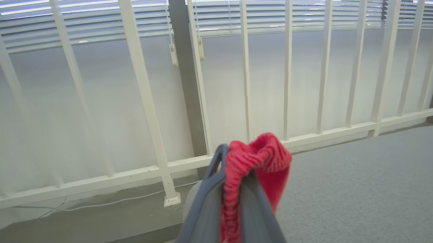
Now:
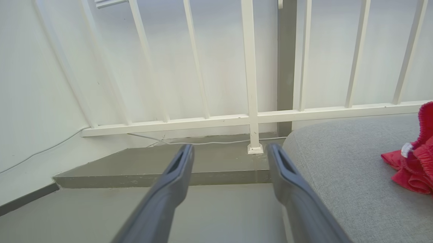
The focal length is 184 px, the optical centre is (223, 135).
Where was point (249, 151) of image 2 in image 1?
[165, 204]
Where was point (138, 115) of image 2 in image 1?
[28, 178]
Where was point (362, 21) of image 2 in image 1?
[245, 77]
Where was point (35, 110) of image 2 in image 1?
out of view
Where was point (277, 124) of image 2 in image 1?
[194, 169]
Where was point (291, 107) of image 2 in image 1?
[205, 151]
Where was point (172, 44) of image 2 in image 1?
[67, 96]
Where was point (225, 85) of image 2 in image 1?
[136, 135]
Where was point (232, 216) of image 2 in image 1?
out of view
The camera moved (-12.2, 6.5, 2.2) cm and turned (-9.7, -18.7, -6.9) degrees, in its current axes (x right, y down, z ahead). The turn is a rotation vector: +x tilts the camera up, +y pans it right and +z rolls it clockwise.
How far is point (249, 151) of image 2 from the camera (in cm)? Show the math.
Match in image 1: (165, 204)
Lens distortion: small
Without the rotation = (165, 204) rotated by (9.7, 18.7, 6.9) degrees = (223, 164)
Parallax in x = 223 − 249 = -26 px
Pixels from centre = 223 − 223 = 0 px
Depth = (focal length × move right − pixels from centre × move ahead) / parallax = (184 × (-12.2) − 0 × 2.2) / (-26) = (-2244.8 − 0) / (-26) = -2244.8 / (-26) = 86.3 cm
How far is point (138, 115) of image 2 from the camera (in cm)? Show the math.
Match in image 1: (28, 178)
Lens distortion: too large to triangulate
Depth by eye ≈ 107.3 cm
